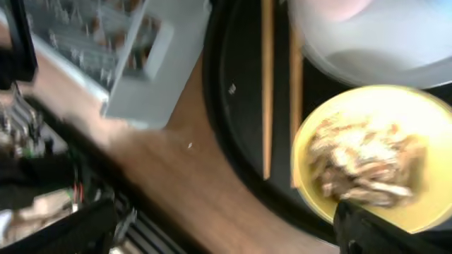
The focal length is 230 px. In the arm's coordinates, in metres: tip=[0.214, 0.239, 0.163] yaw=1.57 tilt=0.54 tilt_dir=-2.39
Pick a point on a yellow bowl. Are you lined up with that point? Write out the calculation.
Yellow bowl: at (304, 176)
Where the gripper would land: (283, 152)
Offset right in the picture: about 0.025 m
Offset up in the picture: about -0.011 m
Picture right, in the arm's axes = (cos(yaw), sin(yaw)) = (cos(1.57), sin(1.57)) = (0.001, 1.000)
Picture up, in the arm's axes = (-sin(yaw), cos(yaw)) = (-1.000, 0.001)
Move = offset right * picture right + offset up * picture up = 0.025 * (0.001, 1.000) + (-0.011) * (-1.000, 0.001) = (0.011, 0.025) m
New position = tip + move = (0.214, 0.239) + (0.011, 0.025) = (0.225, 0.264) m
Length of the move = sqrt(0.011^2 + 0.025^2) = 0.027 m
Lined up (within 0.02 m)? 0.027 >= 0.02, so no
